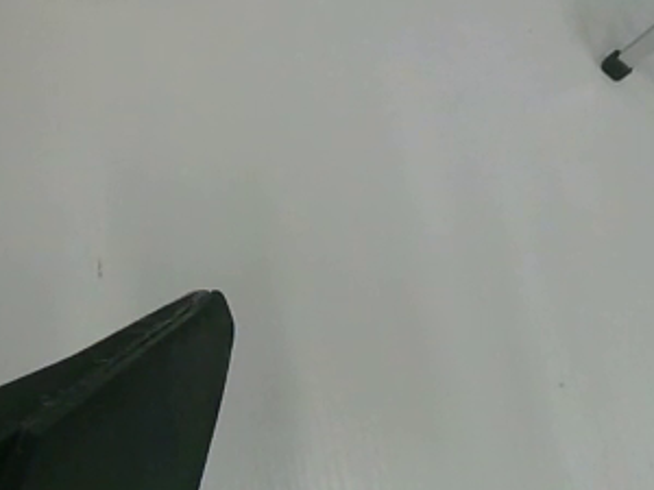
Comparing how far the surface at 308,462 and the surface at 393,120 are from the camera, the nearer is the surface at 308,462.
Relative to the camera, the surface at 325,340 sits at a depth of 345 mm.
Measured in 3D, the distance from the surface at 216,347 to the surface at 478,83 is 304 mm.
